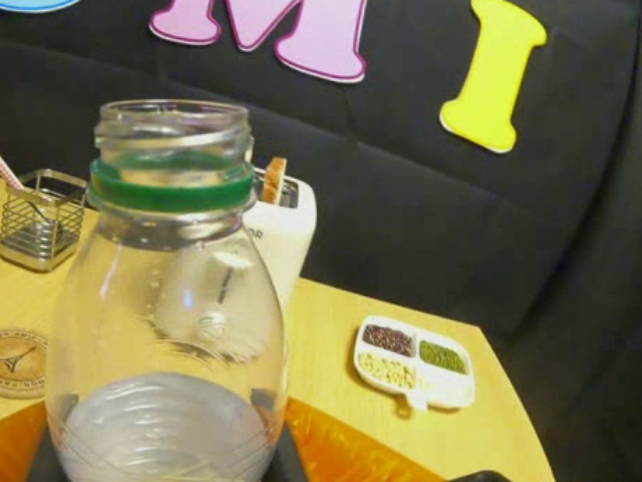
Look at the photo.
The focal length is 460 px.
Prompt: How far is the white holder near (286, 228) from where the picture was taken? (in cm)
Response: Maybe 38.0cm.

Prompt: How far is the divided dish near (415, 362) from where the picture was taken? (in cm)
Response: Maybe 48.8cm.

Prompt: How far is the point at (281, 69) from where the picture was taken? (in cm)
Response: Maybe 66.2cm.

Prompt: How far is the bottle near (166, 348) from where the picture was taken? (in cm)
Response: Maybe 8.8cm.

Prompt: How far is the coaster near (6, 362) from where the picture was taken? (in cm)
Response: Maybe 27.3cm.

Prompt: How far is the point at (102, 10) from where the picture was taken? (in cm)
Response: Maybe 59.3cm.

